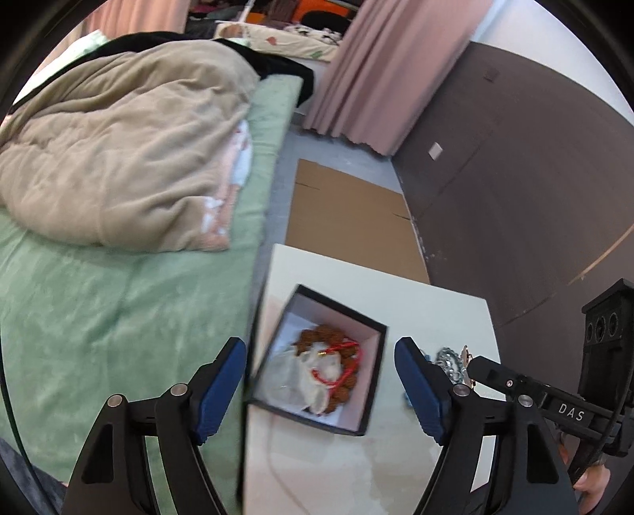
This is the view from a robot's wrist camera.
the spot at (484,167) or the spot at (239,207) nearer to camera The spot at (239,207)
What distance is the spot at (151,231) from the camera at? Answer in cm. Around 22.0 cm
How far do you reckon the spot at (239,207) is from the spot at (151,231)? Answer in cm. Around 14.1 cm
